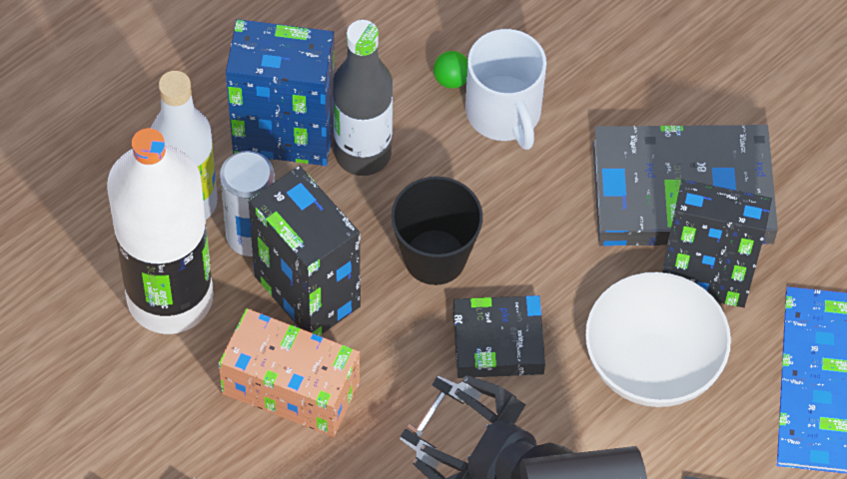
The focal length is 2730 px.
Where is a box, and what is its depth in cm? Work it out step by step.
Position in the image: (281, 91)
Endpoints: (227, 85), (333, 99)
Apparent span = sqrt((333 - 227)^2 + (99 - 85)^2) = 107 px
True span ≈ 11.0 cm
Depth = focal length * true span / apparent span = 2730 * 11.0 / 107 = 280.7 cm
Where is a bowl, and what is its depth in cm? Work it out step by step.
Position in the image: (657, 339)
Endpoints: (597, 299), (716, 378)
Apparent span = sqrt((716 - 597)^2 + (378 - 299)^2) = 143 px
True span ≈ 14.2 cm
Depth = focal length * true span / apparent span = 2730 * 14.2 / 143 = 271.1 cm
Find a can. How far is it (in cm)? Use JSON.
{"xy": [238, 192], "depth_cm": 268.5}
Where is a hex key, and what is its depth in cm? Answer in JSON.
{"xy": [427, 415], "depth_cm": 262.7}
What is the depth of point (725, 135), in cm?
284.3
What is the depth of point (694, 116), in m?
2.889
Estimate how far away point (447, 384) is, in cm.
261.1
